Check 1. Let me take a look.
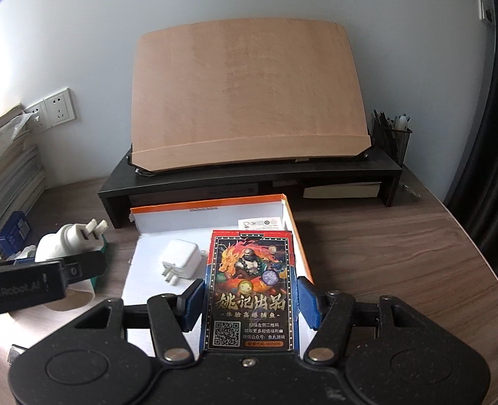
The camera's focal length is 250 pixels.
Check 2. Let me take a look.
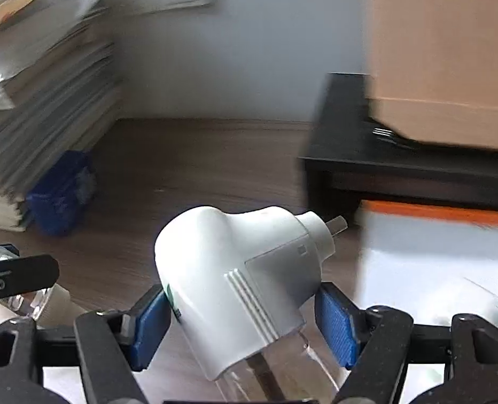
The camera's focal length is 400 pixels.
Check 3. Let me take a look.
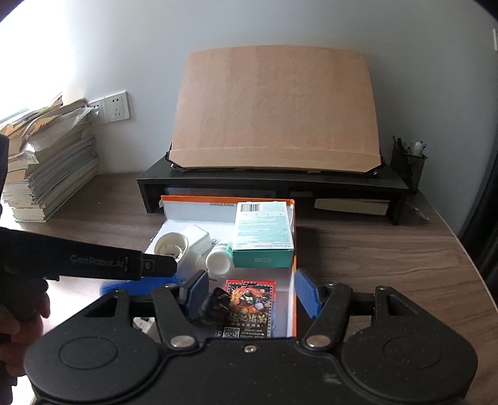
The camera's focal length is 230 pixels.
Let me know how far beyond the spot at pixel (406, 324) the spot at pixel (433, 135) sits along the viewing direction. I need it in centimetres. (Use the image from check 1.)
~46.6 cm.
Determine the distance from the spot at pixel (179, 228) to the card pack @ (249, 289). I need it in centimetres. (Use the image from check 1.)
~25.5 cm.
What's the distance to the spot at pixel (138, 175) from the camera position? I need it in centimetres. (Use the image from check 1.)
~36.6 cm.
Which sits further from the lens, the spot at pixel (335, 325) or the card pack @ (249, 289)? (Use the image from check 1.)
The card pack @ (249, 289).
